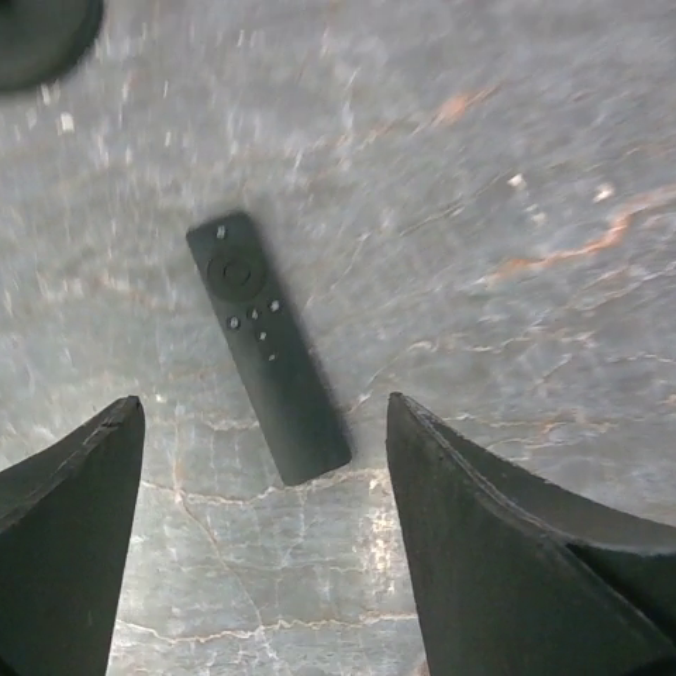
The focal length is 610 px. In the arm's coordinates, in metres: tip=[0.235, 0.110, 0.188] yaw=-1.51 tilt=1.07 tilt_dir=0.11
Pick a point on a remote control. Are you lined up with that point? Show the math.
Remote control: pixel (300, 421)
Where the gripper would land if lowered straight down: (296, 433)
Error right in the image ≈ 0.002 m
Error up in the image ≈ 0.006 m
Image right, in the arm's axes = (cos(yaw), sin(yaw)) = (cos(-1.51), sin(-1.51)) = (0.061, -0.998)
Image up, in the arm's axes = (-sin(yaw), cos(yaw)) = (0.998, 0.061)
Move = error right * image right + error up * image up = 0.002 * (0.061, -0.998) + 0.006 * (0.998, 0.061) = (0.006, -0.002) m
New position = tip + move = (0.235, 0.110) + (0.006, -0.002) = (0.241, 0.108) m
Distance to move = sqrt(0.006^2 + (-0.002)^2) = 0.006 m
Lined up (within 0.02 m)? 0.006 < 0.02, so yes
